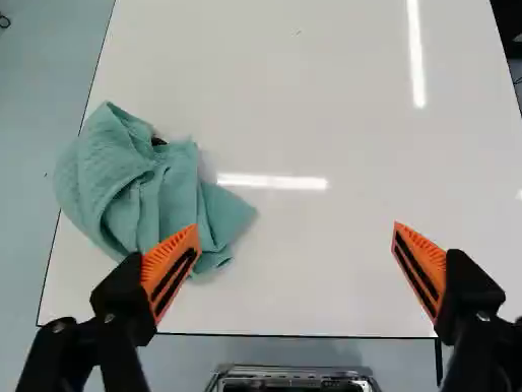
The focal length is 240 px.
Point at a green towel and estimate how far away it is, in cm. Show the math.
Position in the image: (128, 191)
Edges: (112, 254), (192, 141)
Size in the image = sqrt((192 - 112)**2 + (254 - 141)**2) = 138 px
Actual size ~ 14.2 cm
Depth = focal length * actual size / size in the image = 240 * 14.2 / 138 = 24.7 cm
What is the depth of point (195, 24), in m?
0.360
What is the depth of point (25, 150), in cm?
114.8
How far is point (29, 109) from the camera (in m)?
1.204
